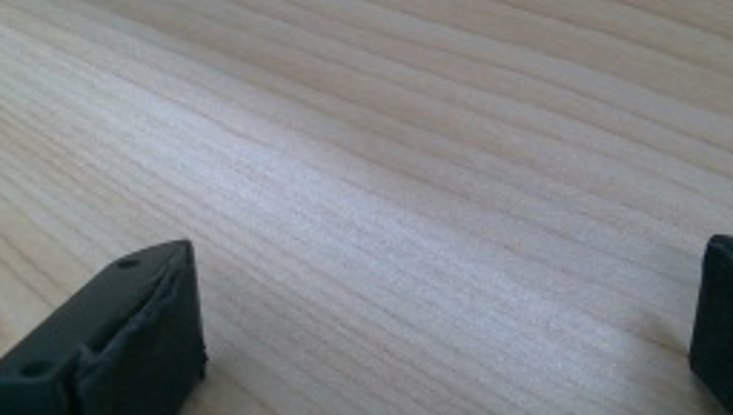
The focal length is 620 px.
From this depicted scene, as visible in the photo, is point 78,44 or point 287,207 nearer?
point 287,207

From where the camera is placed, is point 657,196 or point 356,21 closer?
point 657,196

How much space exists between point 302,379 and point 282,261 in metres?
0.022

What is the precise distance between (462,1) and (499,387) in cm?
9.0

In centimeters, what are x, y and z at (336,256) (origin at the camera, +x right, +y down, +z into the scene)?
(-0.5, 0.9, 11.7)

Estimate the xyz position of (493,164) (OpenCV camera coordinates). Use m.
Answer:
(0.026, -0.009, 0.124)

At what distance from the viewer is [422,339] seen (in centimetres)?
10.9

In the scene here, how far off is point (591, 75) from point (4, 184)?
0.406 feet

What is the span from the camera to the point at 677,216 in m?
0.118

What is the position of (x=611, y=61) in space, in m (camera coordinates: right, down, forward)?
(0.054, -0.032, 0.136)

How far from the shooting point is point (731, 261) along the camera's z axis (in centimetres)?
7.9

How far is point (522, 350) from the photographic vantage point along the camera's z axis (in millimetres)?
107

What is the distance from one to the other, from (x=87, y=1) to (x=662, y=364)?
147 millimetres

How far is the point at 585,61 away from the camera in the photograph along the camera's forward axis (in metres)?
0.137

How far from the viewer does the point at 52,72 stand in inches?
5.53

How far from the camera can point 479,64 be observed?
13.7 centimetres

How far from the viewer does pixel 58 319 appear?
0.224ft

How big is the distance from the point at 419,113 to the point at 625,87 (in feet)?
0.149

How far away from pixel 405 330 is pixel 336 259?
0.019m

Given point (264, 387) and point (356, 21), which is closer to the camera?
point (264, 387)

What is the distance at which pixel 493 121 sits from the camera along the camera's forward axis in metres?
0.130
